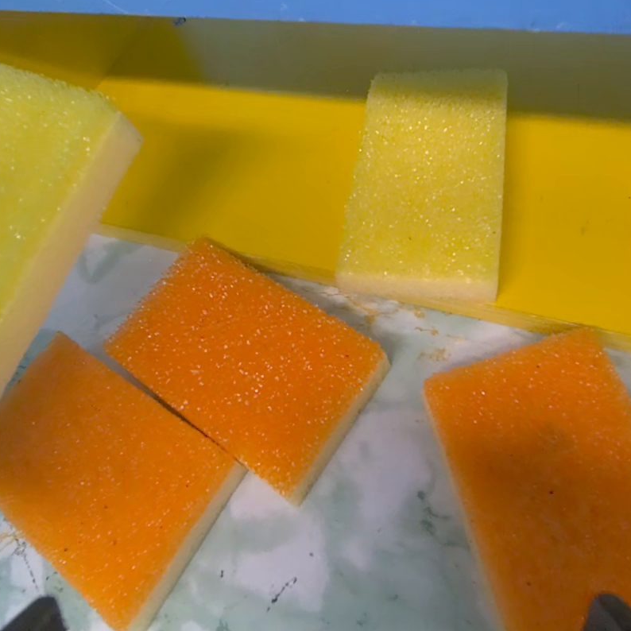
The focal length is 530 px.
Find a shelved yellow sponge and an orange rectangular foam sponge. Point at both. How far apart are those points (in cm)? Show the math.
Shelved yellow sponge: pixel (426, 195), depth ≈ 24.1 cm
Orange rectangular foam sponge: pixel (579, 520), depth ≈ 17.9 cm
Difference in the image plane ≈ 12.1 cm
Depth difference = 24.1 - 17.9 = 6.2 cm
Total distance = sqrt(difference in the image plane^2 + depth difference^2) = sqrt(12.1^2 + 6.2^2) = 13.6 cm
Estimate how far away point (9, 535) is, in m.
0.239
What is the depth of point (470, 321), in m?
0.242
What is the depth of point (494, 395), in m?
0.204
